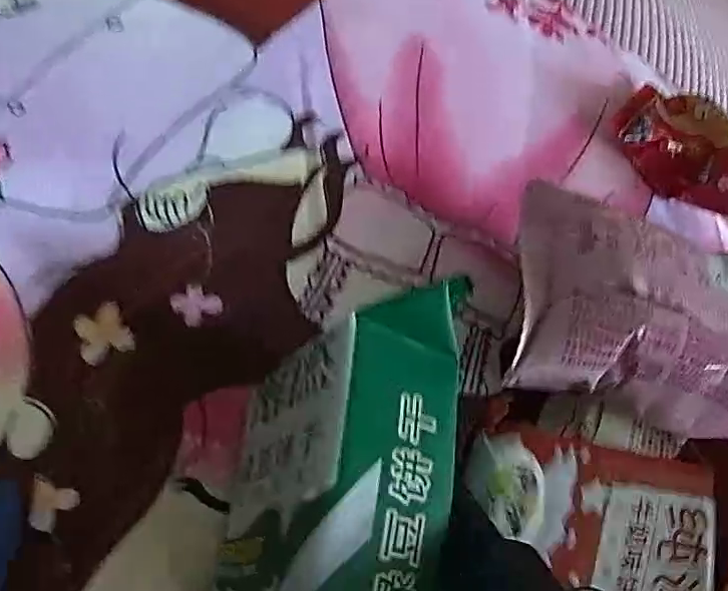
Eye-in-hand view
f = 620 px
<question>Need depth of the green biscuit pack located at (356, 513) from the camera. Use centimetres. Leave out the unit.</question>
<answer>9.1</answer>
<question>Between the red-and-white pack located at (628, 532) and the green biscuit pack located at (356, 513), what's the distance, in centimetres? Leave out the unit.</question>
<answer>6.9</answer>
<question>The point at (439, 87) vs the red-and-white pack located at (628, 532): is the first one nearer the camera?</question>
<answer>no</answer>
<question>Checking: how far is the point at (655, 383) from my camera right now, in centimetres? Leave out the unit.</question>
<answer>13.5</answer>
